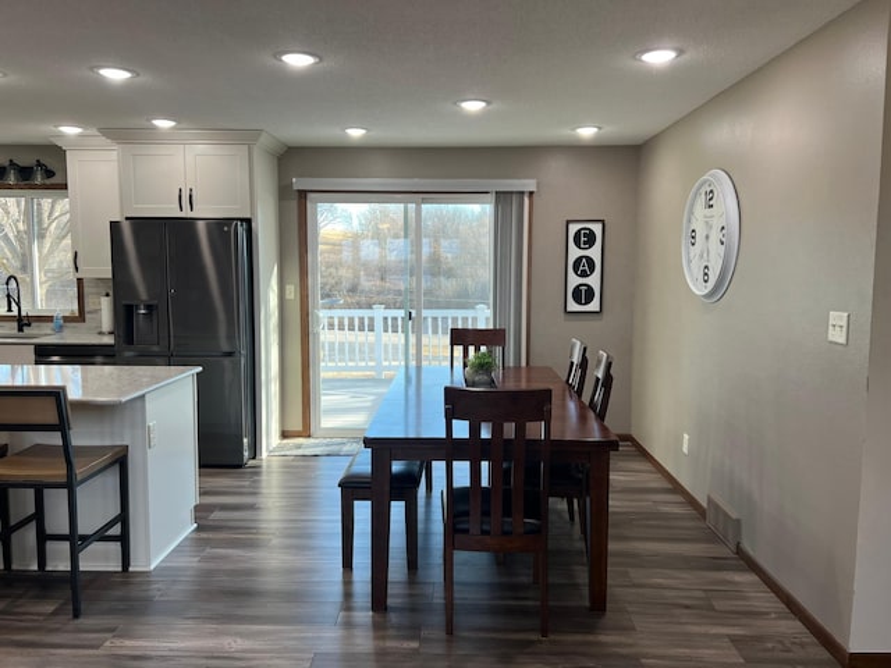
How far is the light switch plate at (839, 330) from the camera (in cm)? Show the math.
Edges: (839, 311), (836, 344)
True size ≈ 12.2 cm
Size in pixels = √((839 − 836)² + (344 − 311)²) = 33 px
Focal length ≈ 660 px
Depth = focal length × true size / size in pixels = 660 × 12.2 / 33 = 244.0 cm
